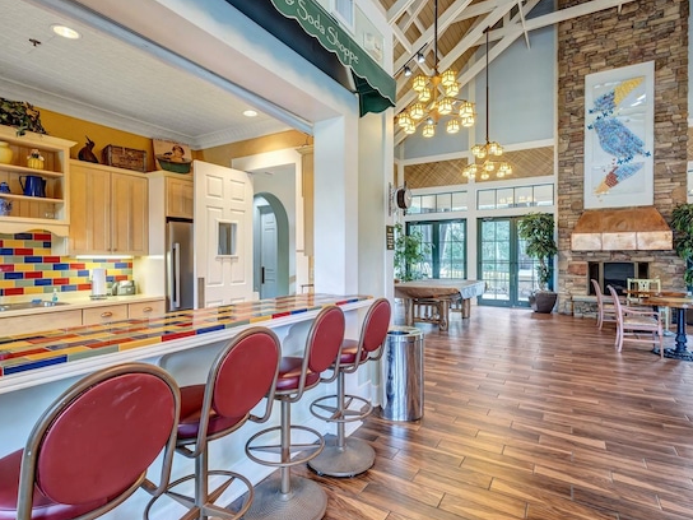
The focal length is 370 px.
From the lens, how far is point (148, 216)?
14.2 ft

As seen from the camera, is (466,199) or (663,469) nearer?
(663,469)

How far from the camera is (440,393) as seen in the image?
354cm

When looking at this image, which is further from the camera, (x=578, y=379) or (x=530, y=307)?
(x=530, y=307)

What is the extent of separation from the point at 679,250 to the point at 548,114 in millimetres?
3810

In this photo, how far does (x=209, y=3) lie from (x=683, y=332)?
6.10 meters

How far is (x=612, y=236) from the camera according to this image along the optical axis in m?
7.40

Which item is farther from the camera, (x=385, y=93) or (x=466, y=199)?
(x=466, y=199)

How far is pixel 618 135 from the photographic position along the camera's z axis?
24.8ft

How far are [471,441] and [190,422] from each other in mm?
2052

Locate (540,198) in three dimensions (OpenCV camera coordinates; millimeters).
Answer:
(4440, -1413, 8533)

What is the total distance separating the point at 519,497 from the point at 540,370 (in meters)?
2.52

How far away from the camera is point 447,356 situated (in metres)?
4.81

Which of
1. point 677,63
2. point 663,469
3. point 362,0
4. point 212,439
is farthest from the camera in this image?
point 677,63

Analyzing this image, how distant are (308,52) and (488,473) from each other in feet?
8.99

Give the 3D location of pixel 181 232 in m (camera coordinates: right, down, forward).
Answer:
(-1.91, -0.32, 4.33)

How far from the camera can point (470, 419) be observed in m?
2.96

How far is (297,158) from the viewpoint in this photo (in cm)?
413

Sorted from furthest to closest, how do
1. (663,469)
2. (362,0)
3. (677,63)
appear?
1. (677,63)
2. (362,0)
3. (663,469)

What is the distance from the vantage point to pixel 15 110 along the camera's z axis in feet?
10.6

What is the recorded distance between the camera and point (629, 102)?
746 centimetres

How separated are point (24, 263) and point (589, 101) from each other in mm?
9803

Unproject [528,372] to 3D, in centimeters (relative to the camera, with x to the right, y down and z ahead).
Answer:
(199, 124, 410)
